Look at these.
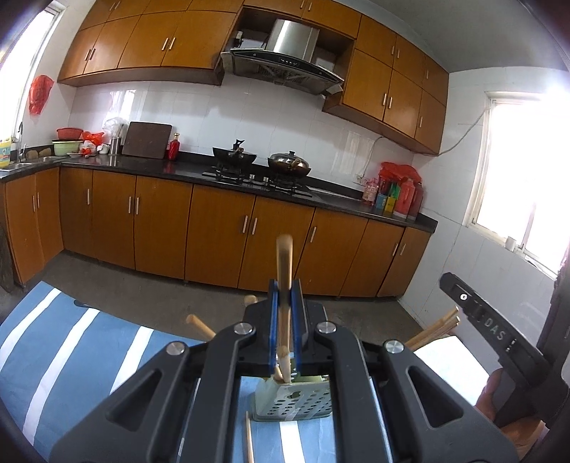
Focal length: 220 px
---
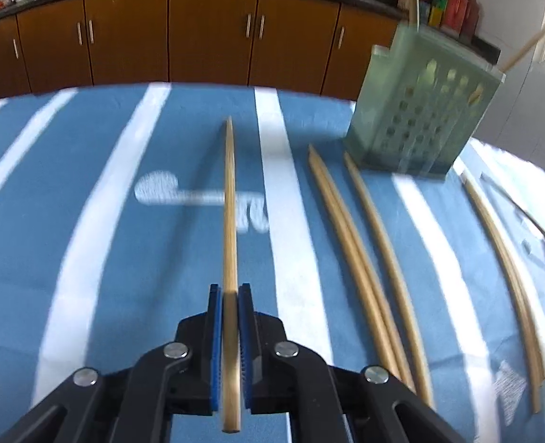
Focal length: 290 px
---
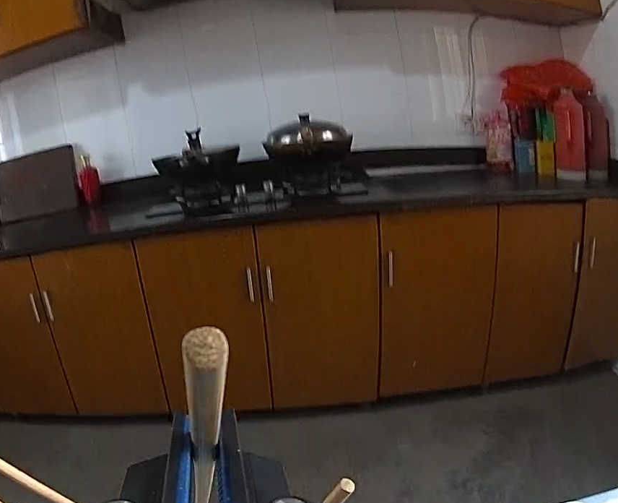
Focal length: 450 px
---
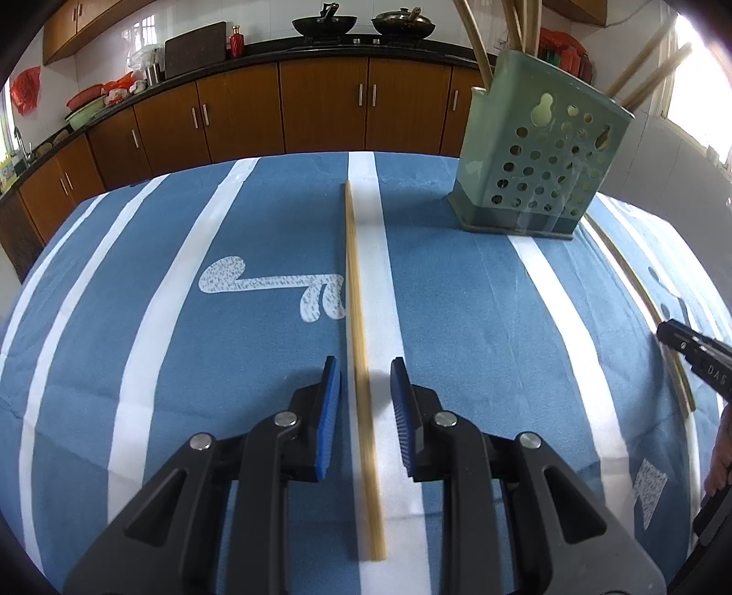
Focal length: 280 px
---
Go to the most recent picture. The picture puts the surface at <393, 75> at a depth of 90 cm.
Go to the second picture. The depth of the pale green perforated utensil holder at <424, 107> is 22 cm.
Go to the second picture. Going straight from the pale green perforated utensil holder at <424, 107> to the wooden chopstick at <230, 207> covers 19 cm.
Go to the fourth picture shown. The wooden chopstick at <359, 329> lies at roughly 14 cm from the camera.
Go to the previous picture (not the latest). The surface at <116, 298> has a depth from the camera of 131 cm.
